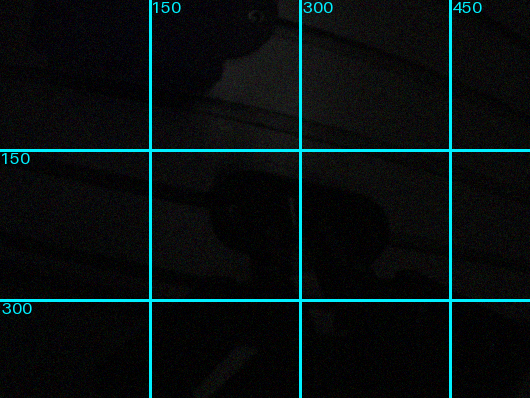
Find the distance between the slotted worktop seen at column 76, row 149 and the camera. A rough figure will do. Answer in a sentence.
From where the picture was taken, the slotted worktop seen at column 76, row 149 is about 203mm away.
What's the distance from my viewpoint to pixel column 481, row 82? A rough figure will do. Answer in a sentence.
In this image, the depth of pixel column 481, row 82 is roughly 222mm.
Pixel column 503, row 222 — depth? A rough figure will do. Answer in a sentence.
Judging by eye, pixel column 503, row 222 is 252mm from the camera.
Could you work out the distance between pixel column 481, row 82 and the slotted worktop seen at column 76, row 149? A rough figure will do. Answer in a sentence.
The estimated distance from the slotted worktop seen at column 76, row 149 to pixel column 481, row 82 is 244mm.
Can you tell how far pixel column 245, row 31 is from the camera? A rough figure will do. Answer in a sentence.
The distance from the camera to pixel column 245, row 31 comes out to 189mm.
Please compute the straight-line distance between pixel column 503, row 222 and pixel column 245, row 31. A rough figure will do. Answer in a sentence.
The estimated distance from pixel column 245, row 31 to pixel column 503, row 222 is 215mm.
